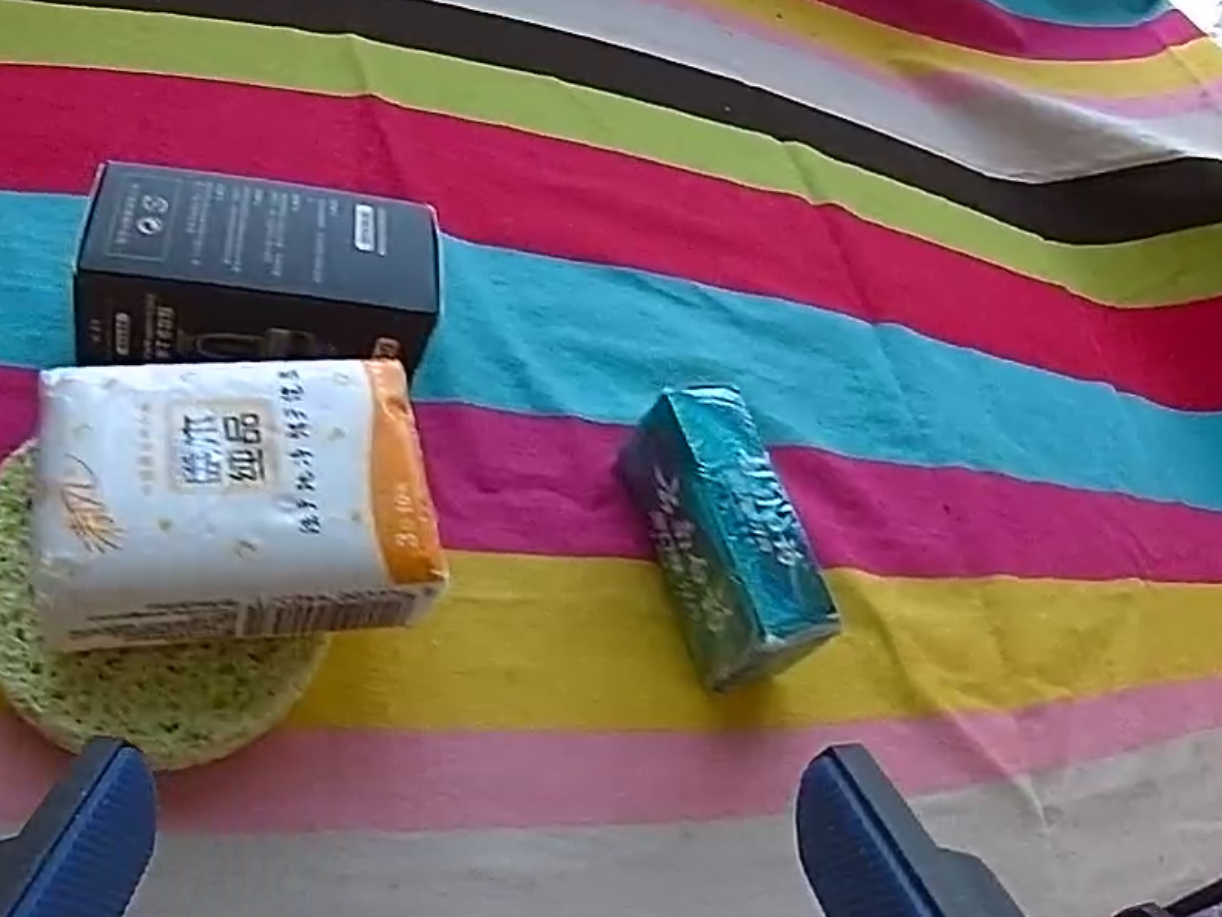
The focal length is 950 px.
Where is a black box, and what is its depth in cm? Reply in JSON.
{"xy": [255, 267], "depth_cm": 20.0}
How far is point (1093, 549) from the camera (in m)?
0.312
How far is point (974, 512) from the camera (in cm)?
29.5
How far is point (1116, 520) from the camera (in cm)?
32.8
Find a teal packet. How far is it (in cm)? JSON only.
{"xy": [729, 560], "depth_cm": 21.2}
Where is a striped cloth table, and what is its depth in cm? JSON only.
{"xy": [644, 43], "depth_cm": 39.7}
